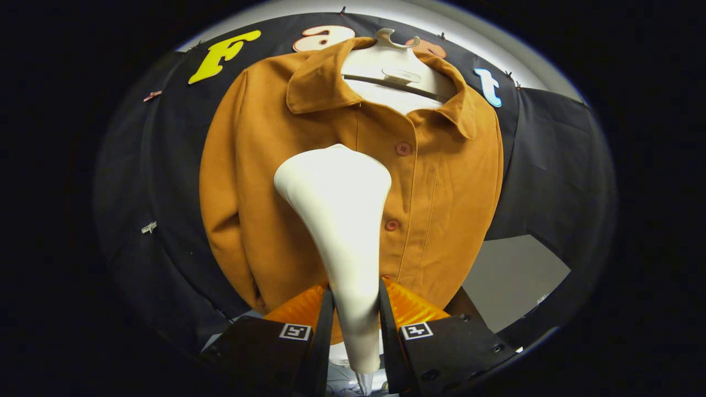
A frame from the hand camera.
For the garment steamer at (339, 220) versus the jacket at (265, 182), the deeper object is the jacket.
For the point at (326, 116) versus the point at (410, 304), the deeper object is the point at (326, 116).
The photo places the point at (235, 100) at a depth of 13 centimetres.
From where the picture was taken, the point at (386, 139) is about 16 centimetres away.
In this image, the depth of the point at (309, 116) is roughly 15 centimetres.
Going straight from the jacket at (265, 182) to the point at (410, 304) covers 17 centimetres.
